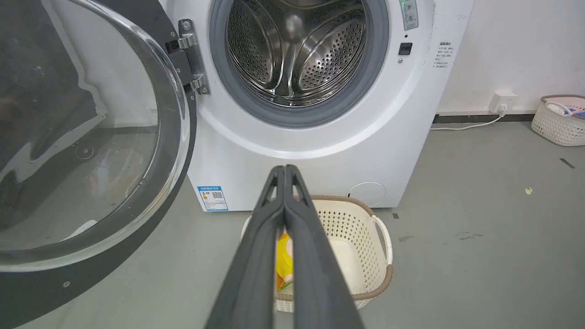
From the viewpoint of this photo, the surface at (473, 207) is 71 cm away.
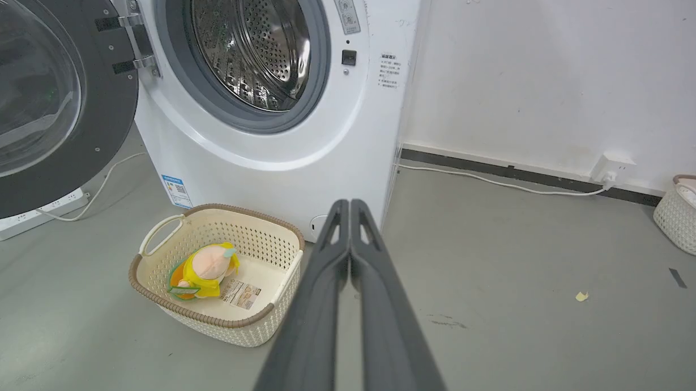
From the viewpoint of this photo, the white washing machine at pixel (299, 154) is 57 cm away.
